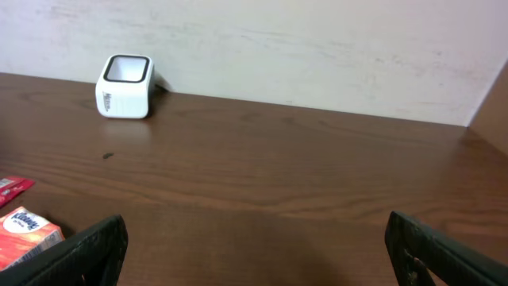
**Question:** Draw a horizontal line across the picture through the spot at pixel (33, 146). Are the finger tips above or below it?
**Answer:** below

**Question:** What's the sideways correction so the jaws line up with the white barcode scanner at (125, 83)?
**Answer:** left 22.4 cm

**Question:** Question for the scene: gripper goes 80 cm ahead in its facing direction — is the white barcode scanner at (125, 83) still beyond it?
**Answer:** no

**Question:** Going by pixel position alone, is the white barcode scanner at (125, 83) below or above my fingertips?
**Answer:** above

